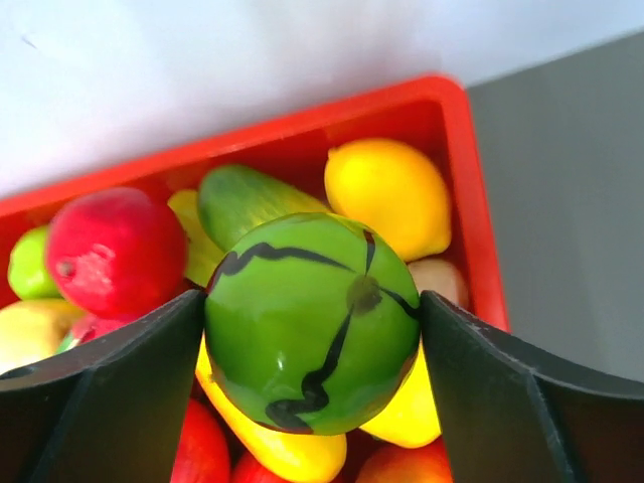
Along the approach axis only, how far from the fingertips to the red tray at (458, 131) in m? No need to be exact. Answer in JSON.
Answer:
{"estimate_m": 0.09}
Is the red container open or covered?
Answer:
Open at the top
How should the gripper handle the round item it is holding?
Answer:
Grip it evenly on opposite sides with light, steady pressure so it doesn't slip or get squashed.
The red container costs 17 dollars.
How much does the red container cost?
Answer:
The red container costs 17 dollars.
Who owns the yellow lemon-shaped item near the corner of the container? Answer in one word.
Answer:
Unknown
